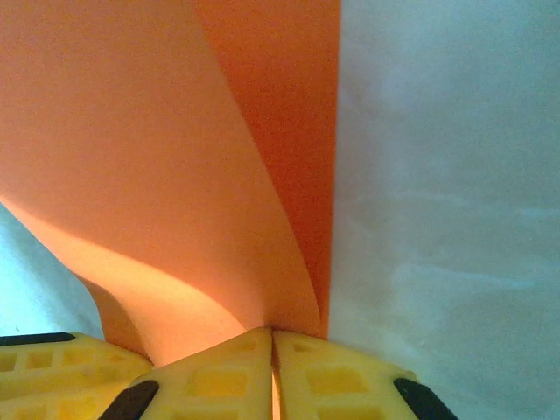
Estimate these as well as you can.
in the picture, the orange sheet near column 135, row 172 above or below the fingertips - above
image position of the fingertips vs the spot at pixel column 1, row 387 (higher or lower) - higher
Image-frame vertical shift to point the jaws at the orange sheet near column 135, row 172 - up
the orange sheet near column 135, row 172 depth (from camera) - 8.5 centimeters
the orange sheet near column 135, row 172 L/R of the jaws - left
